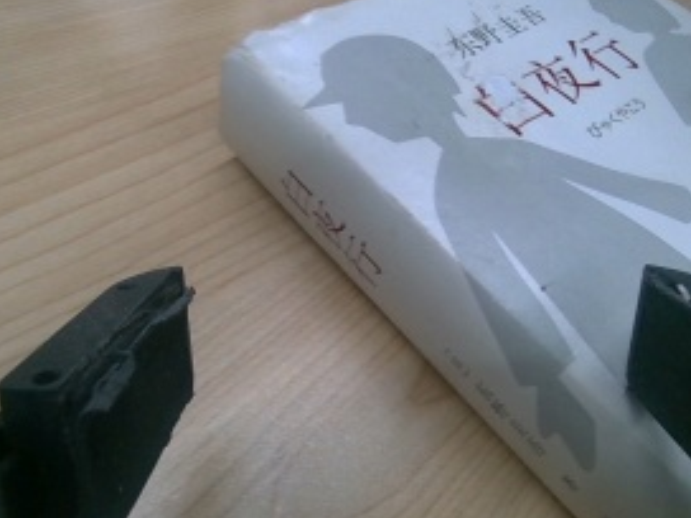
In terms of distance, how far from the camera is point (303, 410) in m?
0.135

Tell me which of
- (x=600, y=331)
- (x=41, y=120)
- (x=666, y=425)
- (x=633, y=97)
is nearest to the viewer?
(x=666, y=425)

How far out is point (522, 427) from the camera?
12.0 centimetres

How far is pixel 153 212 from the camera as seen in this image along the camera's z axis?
0.163m

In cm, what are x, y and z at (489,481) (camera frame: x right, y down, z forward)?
(3.4, 5.3, 13.1)

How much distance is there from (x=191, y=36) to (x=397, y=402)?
0.158 meters

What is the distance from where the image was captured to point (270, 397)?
136 millimetres

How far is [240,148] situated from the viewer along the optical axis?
0.530 feet

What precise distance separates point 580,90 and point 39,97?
17.0 centimetres

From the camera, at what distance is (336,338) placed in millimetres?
147

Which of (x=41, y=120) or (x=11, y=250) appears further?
(x=41, y=120)

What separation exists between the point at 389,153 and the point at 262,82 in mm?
40

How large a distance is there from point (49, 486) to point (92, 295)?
0.090 m

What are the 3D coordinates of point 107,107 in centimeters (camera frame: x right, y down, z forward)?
(-7.9, -5.0, 18.4)

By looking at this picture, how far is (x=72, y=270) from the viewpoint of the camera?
0.148m

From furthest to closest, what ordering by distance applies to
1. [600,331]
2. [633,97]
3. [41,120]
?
[41,120], [633,97], [600,331]

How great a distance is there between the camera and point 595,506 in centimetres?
11.1

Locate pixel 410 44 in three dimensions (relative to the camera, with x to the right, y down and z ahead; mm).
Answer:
(18, -61, 156)

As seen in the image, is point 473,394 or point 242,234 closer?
point 473,394

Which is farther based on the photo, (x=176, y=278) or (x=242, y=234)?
(x=242, y=234)

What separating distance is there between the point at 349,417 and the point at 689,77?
142 millimetres

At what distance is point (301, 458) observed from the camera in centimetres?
12.8

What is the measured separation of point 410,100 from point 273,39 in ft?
0.133
